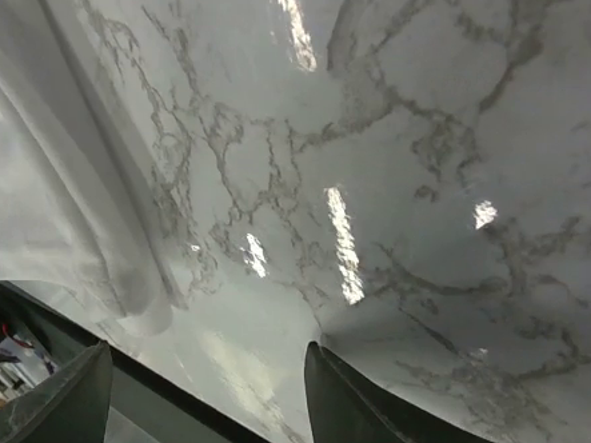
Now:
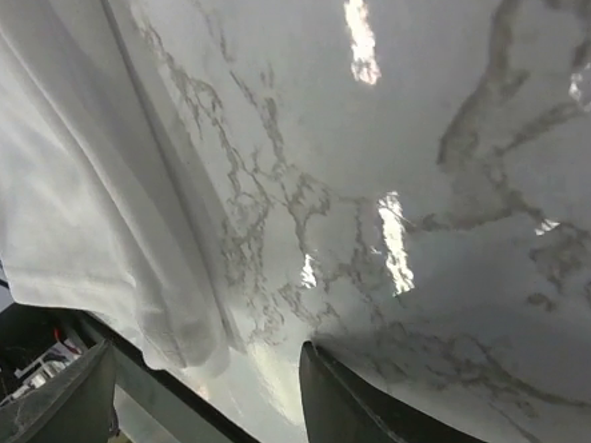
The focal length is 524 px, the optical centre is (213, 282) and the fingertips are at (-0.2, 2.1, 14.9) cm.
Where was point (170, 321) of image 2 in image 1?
[108, 271]
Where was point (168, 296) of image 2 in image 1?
[105, 246]
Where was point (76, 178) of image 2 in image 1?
[8, 140]
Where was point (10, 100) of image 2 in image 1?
out of view
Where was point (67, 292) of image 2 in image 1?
[7, 264]
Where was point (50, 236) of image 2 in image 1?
out of view
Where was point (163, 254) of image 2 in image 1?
[96, 204]
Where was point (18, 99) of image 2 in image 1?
out of view
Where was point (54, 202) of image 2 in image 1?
out of view
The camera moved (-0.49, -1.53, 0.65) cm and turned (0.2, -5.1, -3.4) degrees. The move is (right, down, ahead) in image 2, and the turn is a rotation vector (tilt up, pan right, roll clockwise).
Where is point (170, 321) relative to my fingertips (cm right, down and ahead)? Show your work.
Match in image 1: (108, 271)
Lens distortion: small
Corrected for the turn = (108, 271) rotated by (-0.2, 5.1, 3.4) degrees = (157, 268)
Disparity in y = 268 − 321 = -53 px
Pixels from centre = 268 − 282 = -14 px
Depth = (focal length × move down − pixels from centre × move ahead) / disparity = (524 × (-1.53) − (-14) × 0.65) / (-53) = (-801.72 − (-9.1)) / (-53) = -792.62 / (-53) = 15.0 cm
Right of the camera = (x − centre x) × depth / focal length = (170 − 213) × 15.0 / 524 = -1.2 cm
Down from the camera = (y − centre y) × depth / focal length = (321 − 282) × 15.0 / 524 = 1.1 cm
From the fingertips = (right, down, depth) − fingertips = (-1.2, 1.1, 15.0) − (-0.2, 2.1, 14.9) = (-1.0, -1.0, 0.1) cm
If I closed now, would that point be between the fingertips? maybe
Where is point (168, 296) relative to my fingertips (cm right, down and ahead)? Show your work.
Match in image 1: (105, 246)
Lens distortion: small
Corrected for the turn = (105, 246) rotated by (-0.2, 5.1, 3.4) degrees = (155, 243)
Disparity in y = 243 − 296 = -53 px
Pixels from centre = 243 − 282 = -39 px
Depth = (focal length × move down − pixels from centre × move ahead) / disparity = (524 × (-1.53) − (-39) × 0.65) / (-53) = (-801.72 − (-25.35)) / (-53) = -776.37 / (-53) = 14.6 cm
Right of the camera = (x − centre x) × depth / focal length = (168 − 213) × 14.6 / 524 = -1.3 cm
Down from the camera = (y − centre y) × depth / focal length = (296 − 282) × 14.6 / 524 = 0.4 cm
From the fingertips = (right, down, depth) − fingertips = (-1.3, 0.4, 14.6) − (-0.2, 2.1, 14.9) = (-1.1, -1.7, -0.3) cm
If I closed now, would that point be between the fingertips? maybe
